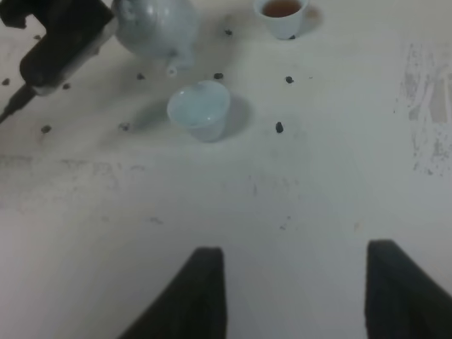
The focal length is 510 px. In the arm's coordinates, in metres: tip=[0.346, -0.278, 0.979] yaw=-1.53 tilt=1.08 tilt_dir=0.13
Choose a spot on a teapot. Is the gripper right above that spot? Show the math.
Teapot: pixel (157, 14)
Going straight down, the gripper lands: below the image
Gap right in the image ≈ -0.116 m
Gap up in the image ≈ 0.280 m
Image right, in the arm's axes = (cos(yaw), sin(yaw)) = (cos(-1.53), sin(-1.53)) = (0.041, -0.999)
Image up, in the arm's axes = (-sin(yaw), cos(yaw)) = (0.999, 0.041)
Move = gap right · image right + gap up · image up = -0.116 · (0.041, -0.999) + 0.280 · (0.999, 0.041) = (0.275, 0.127) m
Goal = tip + move = (0.346, -0.278) + (0.275, 0.127) = (0.621, -0.151) m
Distance to move = √(0.275² + 0.127²) = 0.303 m
Lined up (within 0.02 m)? 0.303 ≥ 0.02, so no
